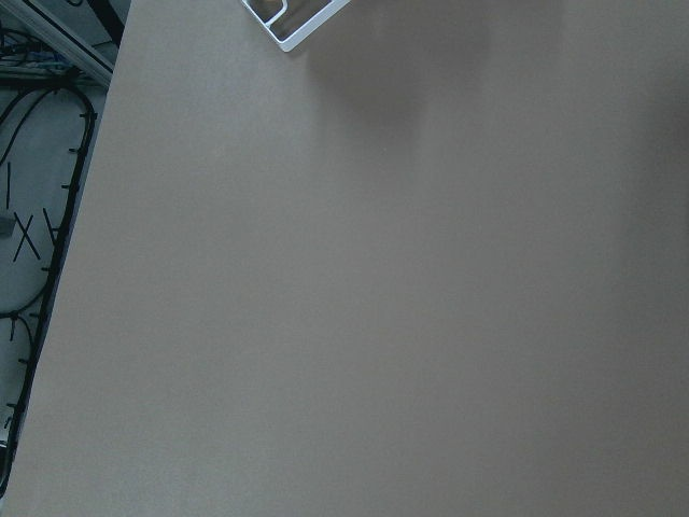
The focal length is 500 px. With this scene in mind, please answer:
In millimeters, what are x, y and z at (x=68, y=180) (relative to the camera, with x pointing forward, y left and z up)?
(1320, 730, 214)

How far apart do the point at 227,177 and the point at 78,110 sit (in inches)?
45.10

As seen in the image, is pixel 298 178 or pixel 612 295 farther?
pixel 298 178

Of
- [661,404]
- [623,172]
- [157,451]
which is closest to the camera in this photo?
[661,404]

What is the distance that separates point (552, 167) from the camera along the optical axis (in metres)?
0.382

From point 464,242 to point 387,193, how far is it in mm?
73

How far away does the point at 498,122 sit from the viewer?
0.395 m

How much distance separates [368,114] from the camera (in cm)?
41.8

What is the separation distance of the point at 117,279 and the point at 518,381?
0.340 metres

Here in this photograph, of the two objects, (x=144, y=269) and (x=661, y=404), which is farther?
(x=144, y=269)

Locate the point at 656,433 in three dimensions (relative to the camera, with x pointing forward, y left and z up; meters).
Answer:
(0.340, -0.212, -0.117)

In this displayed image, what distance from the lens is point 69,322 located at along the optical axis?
0.441m

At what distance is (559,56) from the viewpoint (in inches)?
15.53

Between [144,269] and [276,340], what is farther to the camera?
[144,269]

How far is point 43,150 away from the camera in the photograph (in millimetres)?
1352

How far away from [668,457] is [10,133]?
1.631m

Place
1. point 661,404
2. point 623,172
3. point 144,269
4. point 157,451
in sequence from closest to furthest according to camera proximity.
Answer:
point 661,404
point 623,172
point 157,451
point 144,269

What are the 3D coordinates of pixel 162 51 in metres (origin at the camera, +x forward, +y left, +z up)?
(0.468, 0.171, 0.197)

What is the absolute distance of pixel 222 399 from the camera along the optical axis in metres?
0.403

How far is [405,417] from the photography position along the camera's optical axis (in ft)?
1.225

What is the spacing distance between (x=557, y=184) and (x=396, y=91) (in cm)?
14.9

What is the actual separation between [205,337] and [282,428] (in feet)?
0.321

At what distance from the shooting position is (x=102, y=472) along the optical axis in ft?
1.354
